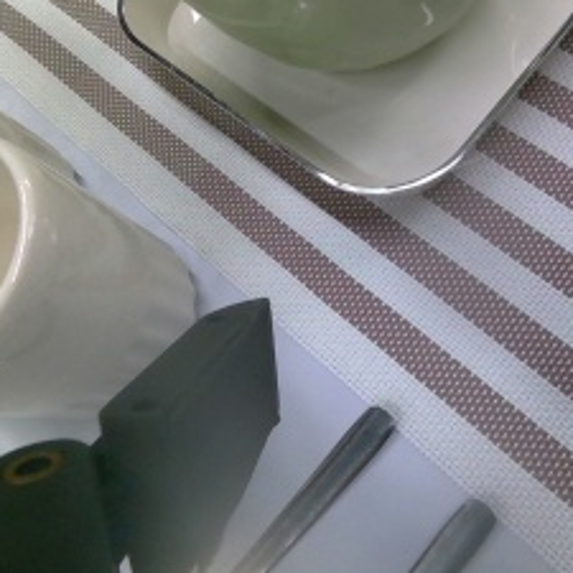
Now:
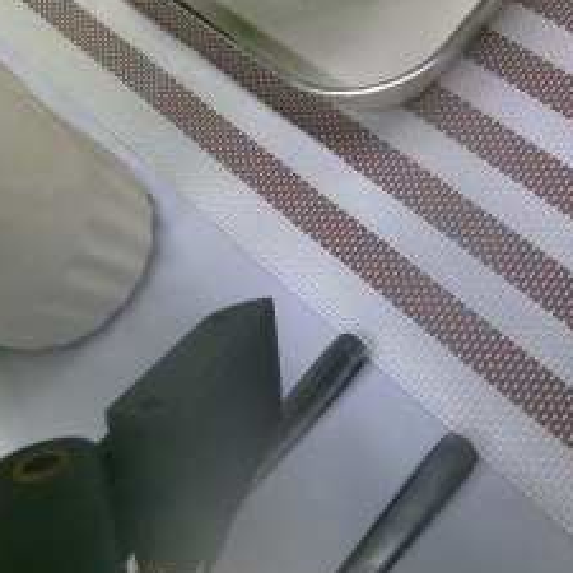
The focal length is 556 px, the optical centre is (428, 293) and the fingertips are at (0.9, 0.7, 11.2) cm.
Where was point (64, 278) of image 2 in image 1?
[124, 362]
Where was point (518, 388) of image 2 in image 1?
[529, 456]
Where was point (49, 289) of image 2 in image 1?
[110, 371]
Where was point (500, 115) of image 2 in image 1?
[509, 204]
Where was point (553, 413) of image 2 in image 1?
[561, 480]
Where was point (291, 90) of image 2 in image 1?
[319, 181]
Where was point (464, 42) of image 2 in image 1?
[476, 139]
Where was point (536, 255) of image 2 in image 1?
[544, 335]
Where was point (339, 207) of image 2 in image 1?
[366, 287]
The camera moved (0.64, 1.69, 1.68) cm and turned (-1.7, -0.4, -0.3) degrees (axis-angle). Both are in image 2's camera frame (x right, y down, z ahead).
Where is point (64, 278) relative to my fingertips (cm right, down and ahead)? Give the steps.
Same point in image 1: (124, 362)
Lens distortion: small
Without the rotation = (124, 362) rotated by (1.7, 0.4, 0.3) degrees = (130, 344)
Parallax in x = 130 - 64 = 66 px
Pixels from centre = 130 - 428 = -298 px
Depth = (focal length * move right - pixels from centre * move ahead) / parallax = (556 * 0.64 - (-298) * 1.68) / 66 = (355.84 - (-500.64)) / 66 = 856.48 / 66 = 13.0 cm
Right of the camera = (x - centre x) * depth / focal length = (64 - 428) * 13.0 / 556 = -8.5 cm
Down from the camera = (y - centre y) * depth / focal length = (278 - 293) * 13.0 / 556 = -0.4 cm
Offset = (right, down, depth) - fingertips = (-8.5, -0.4, 13.0) - (0.9, 0.7, 11.2) = (-9.4, -1.1, 1.8) cm
Between the fingers? no
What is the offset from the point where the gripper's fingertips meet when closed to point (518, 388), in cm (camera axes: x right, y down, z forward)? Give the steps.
Same point in image 1: (529, 456)
Lens distortion: small
Without the rotation = (529, 456) rotated by (1.7, 0.4, 0.3) degrees = (531, 439)
Parallax in y = 439 - 388 = 51 px
Pixels from centre = 439 - 293 = 146 px
Depth = (focal length * move down - pixels from centre * move ahead) / parallax = (556 * 1.69 - 146 * 1.68) / 51 = (939.64 - 245.28) / 51 = 694.36 / 51 = 13.6 cm
Right of the camera = (x - centre x) * depth / focal length = (518 - 428) * 13.6 / 556 = 2.2 cm
Down from the camera = (y - centre y) * depth / focal length = (388 - 293) * 13.6 / 556 = 2.3 cm
Offset = (right, down, depth) - fingertips = (2.2, 2.3, 13.6) - (0.9, 0.7, 11.2) = (1.3, 1.6, 2.4) cm
Between the fingers? no
